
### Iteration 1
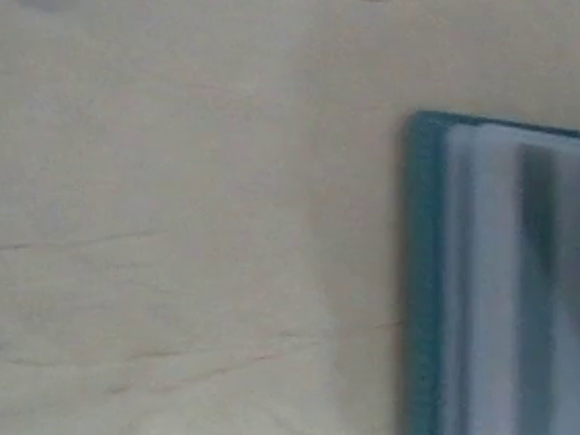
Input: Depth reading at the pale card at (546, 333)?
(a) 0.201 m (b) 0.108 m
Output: (a)
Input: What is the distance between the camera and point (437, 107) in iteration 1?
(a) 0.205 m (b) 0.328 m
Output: (a)
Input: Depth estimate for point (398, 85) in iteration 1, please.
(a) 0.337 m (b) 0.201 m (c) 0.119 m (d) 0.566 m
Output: (b)

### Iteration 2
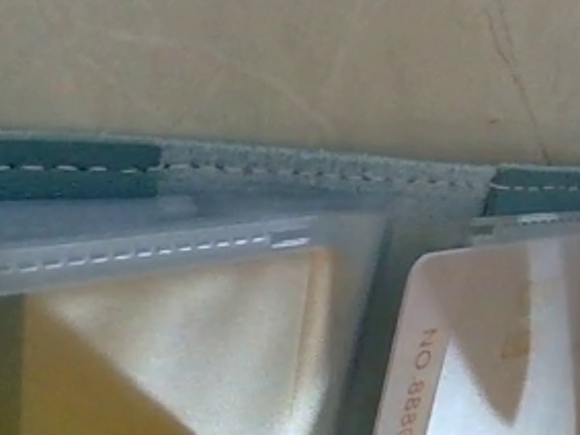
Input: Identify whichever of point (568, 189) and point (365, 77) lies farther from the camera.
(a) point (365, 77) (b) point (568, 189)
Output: (b)
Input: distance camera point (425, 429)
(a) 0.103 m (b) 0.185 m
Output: (a)

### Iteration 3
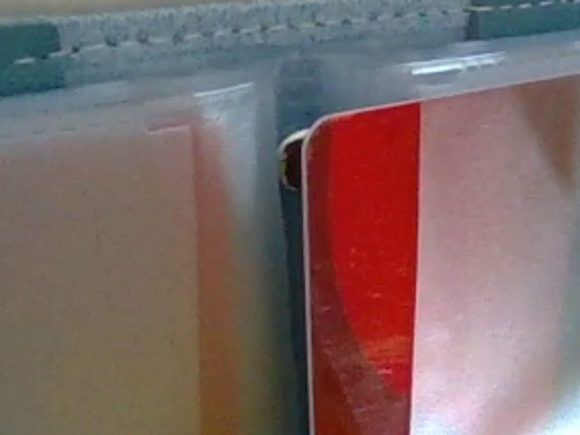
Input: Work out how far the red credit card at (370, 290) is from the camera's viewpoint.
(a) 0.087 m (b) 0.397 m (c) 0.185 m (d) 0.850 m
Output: (a)

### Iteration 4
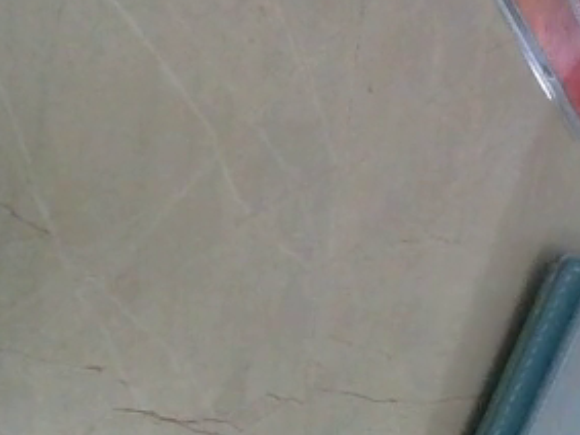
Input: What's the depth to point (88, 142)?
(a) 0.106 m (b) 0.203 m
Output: (a)
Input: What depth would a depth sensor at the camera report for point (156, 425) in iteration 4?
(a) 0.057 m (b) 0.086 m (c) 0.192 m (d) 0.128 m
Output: (d)
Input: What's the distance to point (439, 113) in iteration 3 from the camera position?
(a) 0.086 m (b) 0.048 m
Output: (a)
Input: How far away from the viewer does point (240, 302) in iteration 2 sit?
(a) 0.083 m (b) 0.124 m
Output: (a)
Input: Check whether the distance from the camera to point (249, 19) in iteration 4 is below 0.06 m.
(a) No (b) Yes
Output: (a)
